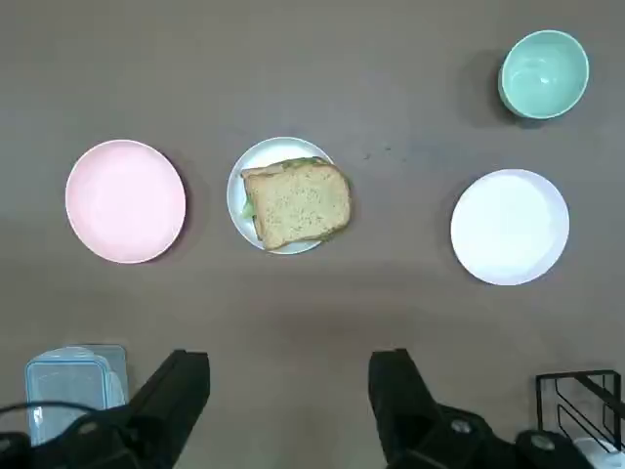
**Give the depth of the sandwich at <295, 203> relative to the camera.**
55.6 centimeters.

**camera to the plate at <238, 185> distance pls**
60.5 centimeters.

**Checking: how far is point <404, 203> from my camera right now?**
61.1 centimeters.

